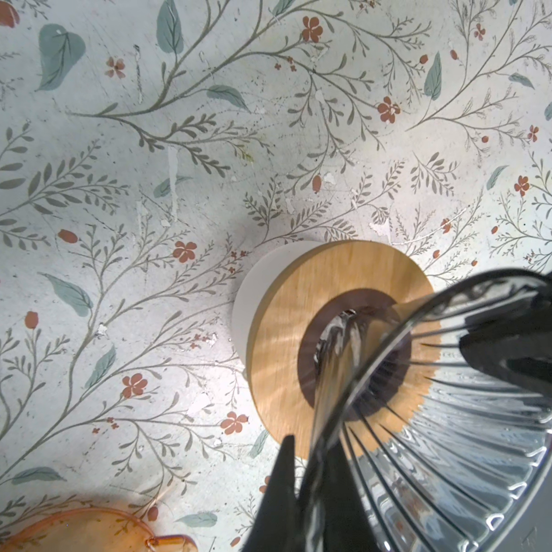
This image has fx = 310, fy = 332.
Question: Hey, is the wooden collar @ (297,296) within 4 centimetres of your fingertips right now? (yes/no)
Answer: No.

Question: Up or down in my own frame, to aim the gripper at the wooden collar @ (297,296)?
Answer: Up.

